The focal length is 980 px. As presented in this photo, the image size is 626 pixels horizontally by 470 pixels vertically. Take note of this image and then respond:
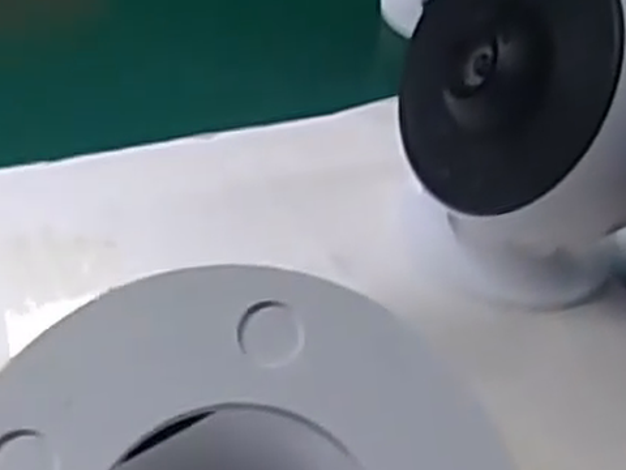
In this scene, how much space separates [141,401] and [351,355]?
35 millimetres

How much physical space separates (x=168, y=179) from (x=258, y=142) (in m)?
0.048

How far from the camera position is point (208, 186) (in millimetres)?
418

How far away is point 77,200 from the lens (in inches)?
15.91

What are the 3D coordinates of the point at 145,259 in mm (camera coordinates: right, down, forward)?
(-65, 9, 382)

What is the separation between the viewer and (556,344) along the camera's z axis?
0.376 m

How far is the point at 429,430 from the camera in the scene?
16.0cm

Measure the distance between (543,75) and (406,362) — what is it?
0.197 metres

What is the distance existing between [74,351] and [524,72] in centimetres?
23.1

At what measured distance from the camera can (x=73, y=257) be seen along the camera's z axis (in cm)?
38.0

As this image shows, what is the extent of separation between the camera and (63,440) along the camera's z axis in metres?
0.149

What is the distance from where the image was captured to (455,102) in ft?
1.168

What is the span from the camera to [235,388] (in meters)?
0.157

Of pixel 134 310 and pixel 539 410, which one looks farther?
pixel 539 410

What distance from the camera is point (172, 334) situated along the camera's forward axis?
155mm

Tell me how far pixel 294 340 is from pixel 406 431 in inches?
0.92

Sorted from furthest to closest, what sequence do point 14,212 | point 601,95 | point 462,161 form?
point 14,212 → point 462,161 → point 601,95

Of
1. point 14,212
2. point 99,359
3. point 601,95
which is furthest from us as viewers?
point 14,212

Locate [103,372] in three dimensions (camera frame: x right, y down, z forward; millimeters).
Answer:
(-32, 21, 151)

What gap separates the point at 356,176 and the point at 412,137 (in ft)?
0.161

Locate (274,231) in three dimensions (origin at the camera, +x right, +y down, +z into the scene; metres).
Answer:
(-0.016, -0.001, 0.402)

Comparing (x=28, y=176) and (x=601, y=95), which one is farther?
(x=28, y=176)
